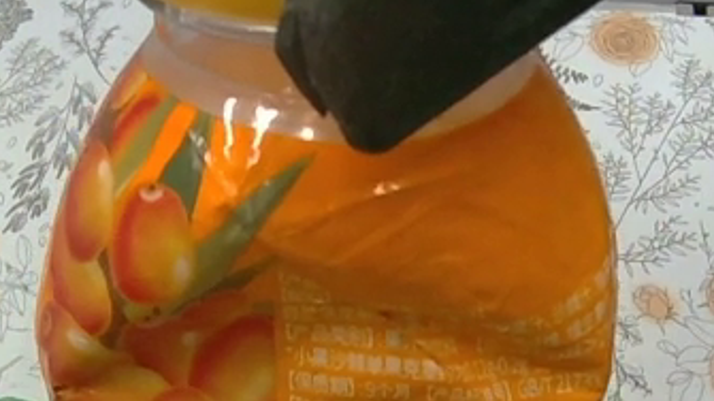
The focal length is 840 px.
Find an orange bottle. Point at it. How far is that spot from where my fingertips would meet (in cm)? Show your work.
Where the fingertips would meet: pixel (327, 390), depth ≈ 14.9 cm
Orange bottle: pixel (325, 357), depth ≈ 8.0 cm
Ahead = object depth − fingertip depth = 8.0 − 14.9 = -6.9 cm
Right of the fingertips ≈ 0.0 cm
Down from the fingertips ≈ -1.2 cm
Total distance = √(ahead² + right² + down²) = √((-6.9)² + 0.0² + (-1.2)²) = 7.0 cm
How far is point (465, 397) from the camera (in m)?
0.08
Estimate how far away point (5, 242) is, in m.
0.46
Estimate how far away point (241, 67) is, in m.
0.07
